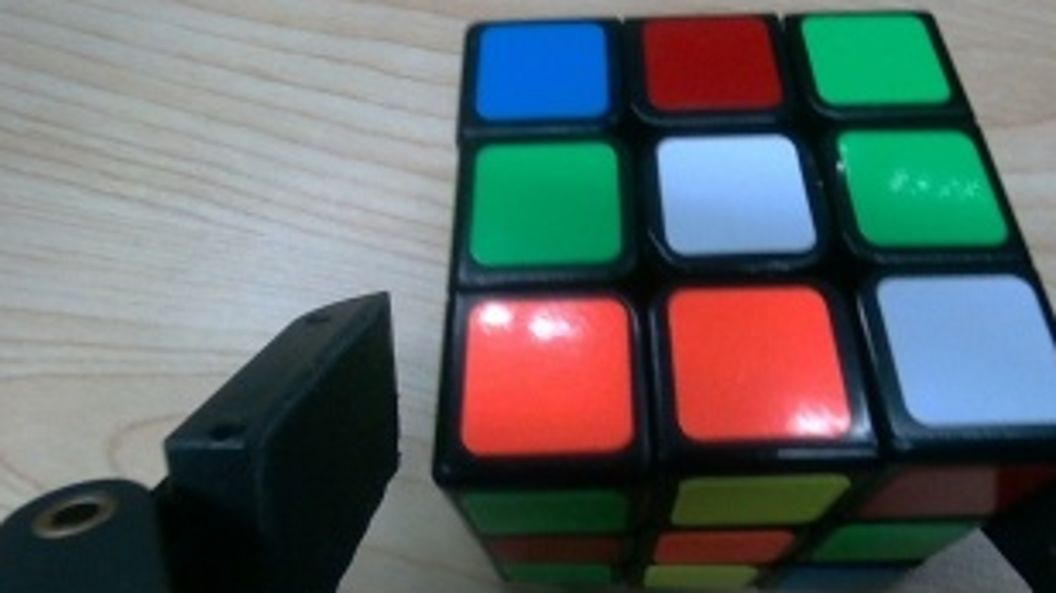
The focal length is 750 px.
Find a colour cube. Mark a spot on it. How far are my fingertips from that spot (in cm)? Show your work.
Where the fingertips would meet: at (647, 351), depth ≈ 11.2 cm
Colour cube: at (759, 395), depth ≈ 5.8 cm
Ahead = object depth - fingertip depth = 5.8 - 11.2 = -5.4 cm
Right of the fingertips ≈ 0.4 cm
Down from the fingertips ≈ 0.0 cm
Distance = √(ahead² + right² + down²) = √((-5.4)² + 0.4² + 0.0²) = 5.4 cm
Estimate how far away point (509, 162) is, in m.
0.068
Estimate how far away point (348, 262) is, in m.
0.140
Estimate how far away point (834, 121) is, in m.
0.070
